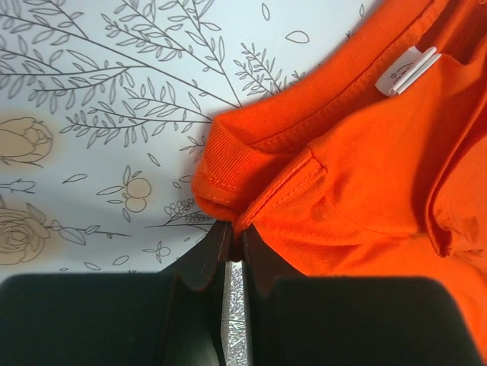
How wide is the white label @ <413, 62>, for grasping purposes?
That'd be about 1.3 cm.
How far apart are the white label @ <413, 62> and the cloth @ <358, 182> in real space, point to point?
6.1 cm or so.
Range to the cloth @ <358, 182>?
Maybe 15.8 cm.
